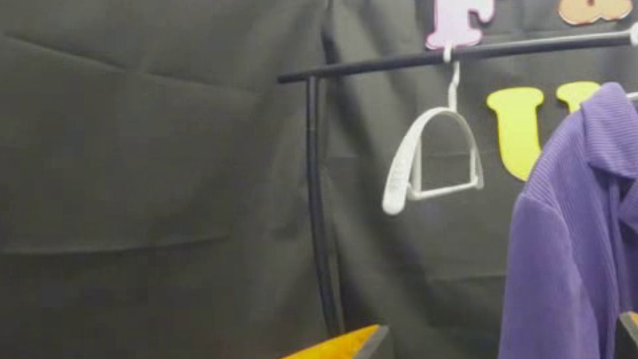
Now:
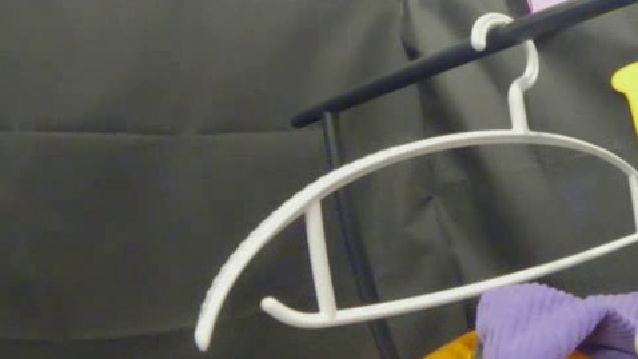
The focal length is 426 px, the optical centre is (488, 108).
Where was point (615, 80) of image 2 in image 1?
[491, 99]
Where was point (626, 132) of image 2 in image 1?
[491, 141]
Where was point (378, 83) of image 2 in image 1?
[363, 65]
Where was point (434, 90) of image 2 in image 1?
[337, 78]
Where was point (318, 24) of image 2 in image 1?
[259, 1]
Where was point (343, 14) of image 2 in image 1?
out of view
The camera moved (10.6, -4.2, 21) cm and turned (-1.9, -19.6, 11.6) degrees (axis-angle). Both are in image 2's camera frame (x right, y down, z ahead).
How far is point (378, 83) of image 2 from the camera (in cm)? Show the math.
Same point in image 1: (363, 65)
Lens distortion: too large to triangulate
Estimated depth ≈ 34.9 cm
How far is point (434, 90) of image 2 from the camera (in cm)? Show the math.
Same point in image 1: (337, 78)
Lens distortion: too large to triangulate
Estimated depth ≈ 111.5 cm
